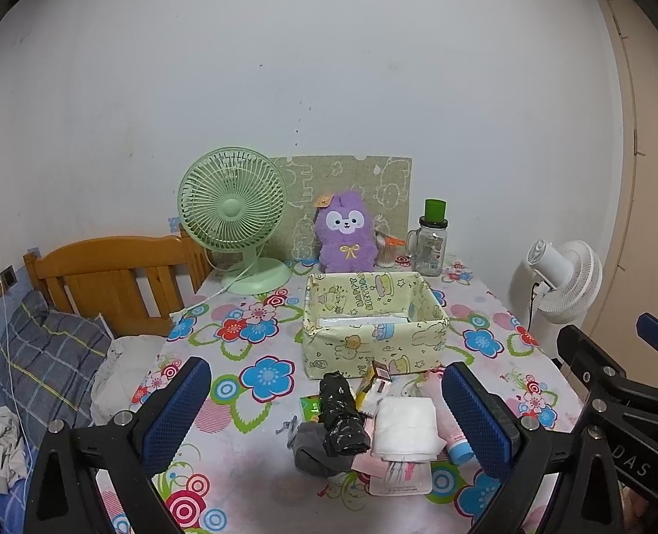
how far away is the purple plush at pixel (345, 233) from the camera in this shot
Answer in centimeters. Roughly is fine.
Close to 65 centimeters.
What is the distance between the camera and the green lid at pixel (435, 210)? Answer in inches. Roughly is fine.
Maybe 25 inches.
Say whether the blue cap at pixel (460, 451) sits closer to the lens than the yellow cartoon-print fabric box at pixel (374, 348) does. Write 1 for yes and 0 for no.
1
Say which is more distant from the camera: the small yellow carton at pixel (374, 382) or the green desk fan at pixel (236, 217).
Looks like the green desk fan.
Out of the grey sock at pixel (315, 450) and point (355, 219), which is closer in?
It looks like the grey sock at pixel (315, 450) is nearer.
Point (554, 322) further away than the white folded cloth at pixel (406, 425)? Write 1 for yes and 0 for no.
1
